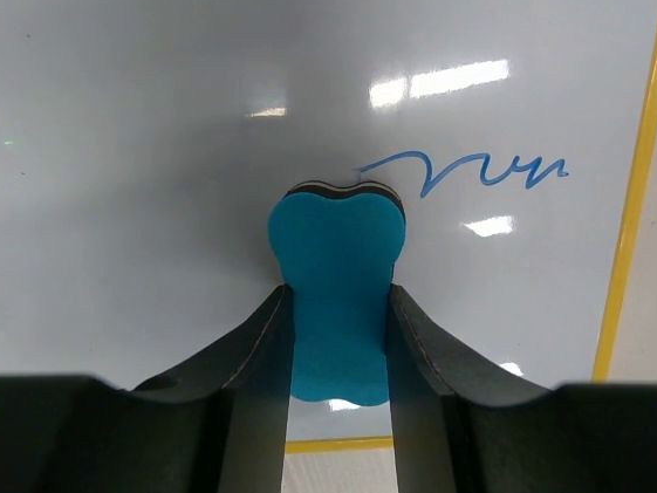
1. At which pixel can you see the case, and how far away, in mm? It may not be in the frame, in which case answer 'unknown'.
unknown
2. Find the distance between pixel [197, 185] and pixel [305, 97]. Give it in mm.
45mm
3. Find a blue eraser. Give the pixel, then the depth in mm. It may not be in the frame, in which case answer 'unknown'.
[337, 239], 141mm
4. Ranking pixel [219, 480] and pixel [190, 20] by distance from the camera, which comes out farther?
pixel [190, 20]
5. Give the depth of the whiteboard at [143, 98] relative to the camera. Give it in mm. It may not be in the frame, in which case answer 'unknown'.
144mm
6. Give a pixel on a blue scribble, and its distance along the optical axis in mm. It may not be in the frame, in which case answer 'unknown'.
[483, 172], 156mm
